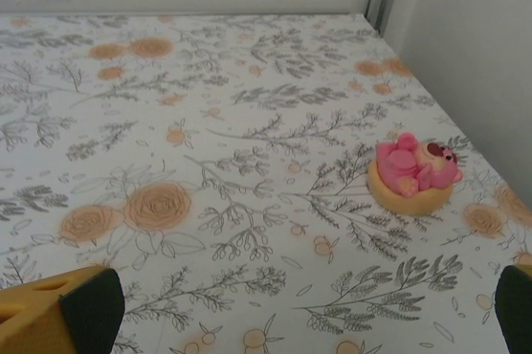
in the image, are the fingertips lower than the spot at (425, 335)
No.
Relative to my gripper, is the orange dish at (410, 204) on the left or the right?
It's right for the orange dish at (410, 204).
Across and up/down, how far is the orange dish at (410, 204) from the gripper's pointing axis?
Move 6.9 cm right and 7.5 cm down.
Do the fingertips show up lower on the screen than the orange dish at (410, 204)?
Yes.
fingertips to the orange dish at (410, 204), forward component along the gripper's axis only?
It's 14.3 cm.
